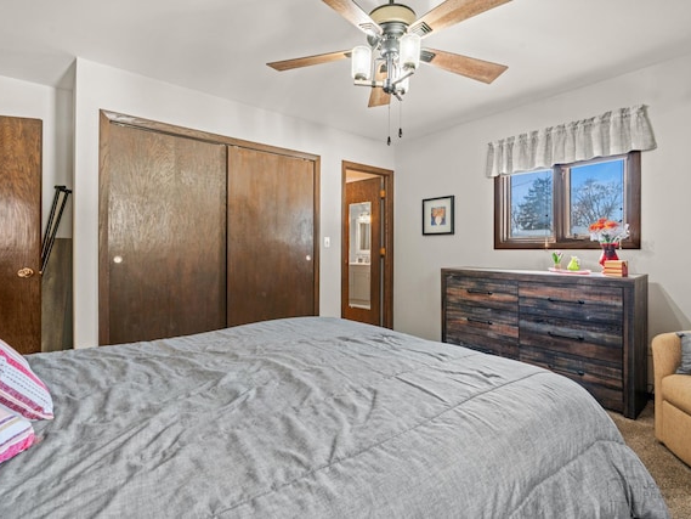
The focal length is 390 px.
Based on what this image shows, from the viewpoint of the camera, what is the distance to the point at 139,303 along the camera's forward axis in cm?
311

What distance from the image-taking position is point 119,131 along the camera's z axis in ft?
9.81

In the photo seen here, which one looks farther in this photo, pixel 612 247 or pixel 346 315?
pixel 346 315

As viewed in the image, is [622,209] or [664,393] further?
[622,209]

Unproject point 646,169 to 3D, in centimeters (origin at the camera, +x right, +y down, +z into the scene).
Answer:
(227, -68, 285)

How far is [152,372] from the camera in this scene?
134cm

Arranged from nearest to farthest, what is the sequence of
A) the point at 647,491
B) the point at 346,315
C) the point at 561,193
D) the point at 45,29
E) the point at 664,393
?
the point at 647,491
the point at 664,393
the point at 45,29
the point at 561,193
the point at 346,315

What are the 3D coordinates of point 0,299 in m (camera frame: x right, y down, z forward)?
(-2.47, 0.29, 2.82)

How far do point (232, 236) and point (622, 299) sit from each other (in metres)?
3.08

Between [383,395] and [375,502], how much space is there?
0.41 metres

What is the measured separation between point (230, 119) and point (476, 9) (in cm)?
249

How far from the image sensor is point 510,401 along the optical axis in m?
1.06

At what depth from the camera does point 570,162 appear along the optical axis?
3267 millimetres

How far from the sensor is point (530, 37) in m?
2.40

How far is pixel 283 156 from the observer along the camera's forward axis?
12.8 ft

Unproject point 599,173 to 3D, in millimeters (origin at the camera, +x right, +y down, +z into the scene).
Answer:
(2107, -716, 3157)

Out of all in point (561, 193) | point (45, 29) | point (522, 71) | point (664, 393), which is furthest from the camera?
point (561, 193)

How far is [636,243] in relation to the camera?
290cm

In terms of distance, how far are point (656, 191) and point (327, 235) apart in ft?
9.49

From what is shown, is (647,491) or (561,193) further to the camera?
(561,193)

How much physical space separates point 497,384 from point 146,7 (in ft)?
8.58

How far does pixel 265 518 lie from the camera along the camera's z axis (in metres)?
0.63

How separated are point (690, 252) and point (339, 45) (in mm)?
2810
